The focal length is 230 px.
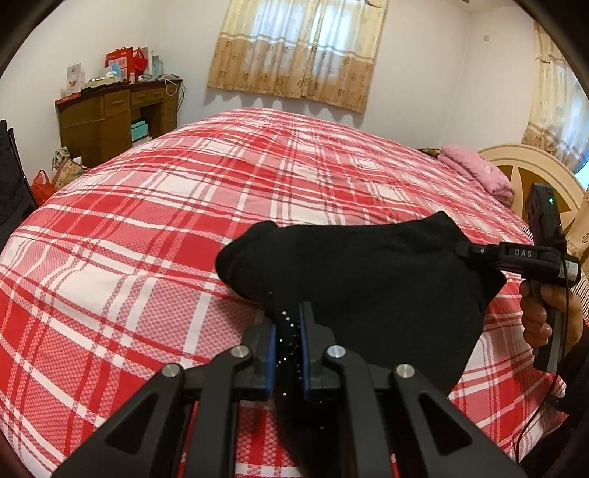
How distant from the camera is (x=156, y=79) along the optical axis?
4.224 feet

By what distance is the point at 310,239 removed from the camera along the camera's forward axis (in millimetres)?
152

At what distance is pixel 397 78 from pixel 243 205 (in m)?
2.409

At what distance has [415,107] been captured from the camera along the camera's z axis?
5.649 feet

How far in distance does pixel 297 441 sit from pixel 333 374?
0.176 ft

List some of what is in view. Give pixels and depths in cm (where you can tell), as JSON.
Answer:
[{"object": "wooden desk", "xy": [107, 117]}, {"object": "bed", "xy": [183, 220], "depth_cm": 19.9}, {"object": "black pants", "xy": [368, 279], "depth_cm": 15.5}]

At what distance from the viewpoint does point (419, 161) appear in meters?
0.893

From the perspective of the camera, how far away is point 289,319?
10.9cm

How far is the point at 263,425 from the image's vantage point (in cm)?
9.5

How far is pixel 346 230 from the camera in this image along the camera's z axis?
17.6 centimetres

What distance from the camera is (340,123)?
1.958 meters

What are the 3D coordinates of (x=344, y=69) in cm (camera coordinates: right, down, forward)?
(52.9, -169.9, 154.6)

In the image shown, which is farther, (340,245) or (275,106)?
(275,106)

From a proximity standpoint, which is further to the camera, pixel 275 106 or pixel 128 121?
pixel 275 106

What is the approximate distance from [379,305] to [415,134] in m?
2.551

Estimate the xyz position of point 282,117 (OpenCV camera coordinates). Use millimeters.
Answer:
(-25, -659, 968)

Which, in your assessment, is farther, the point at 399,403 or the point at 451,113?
the point at 451,113

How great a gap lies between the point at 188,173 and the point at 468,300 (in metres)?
0.364
